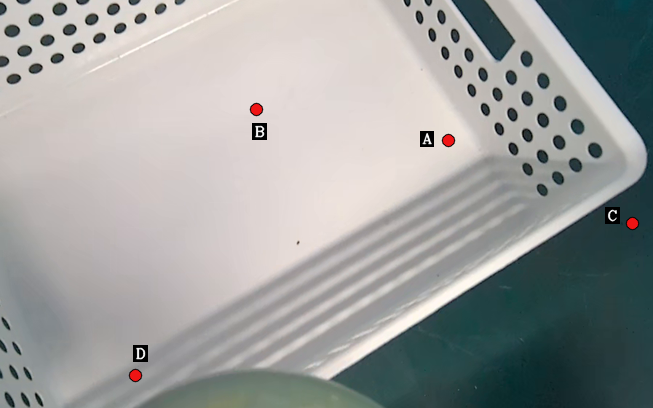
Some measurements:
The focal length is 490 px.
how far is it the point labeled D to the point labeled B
around 17.4 centimetres
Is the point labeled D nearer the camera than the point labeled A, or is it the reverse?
the point labeled D
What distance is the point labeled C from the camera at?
around 34.5 centimetres
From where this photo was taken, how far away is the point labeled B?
around 32.8 centimetres
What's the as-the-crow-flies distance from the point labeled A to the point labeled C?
around 12.8 centimetres
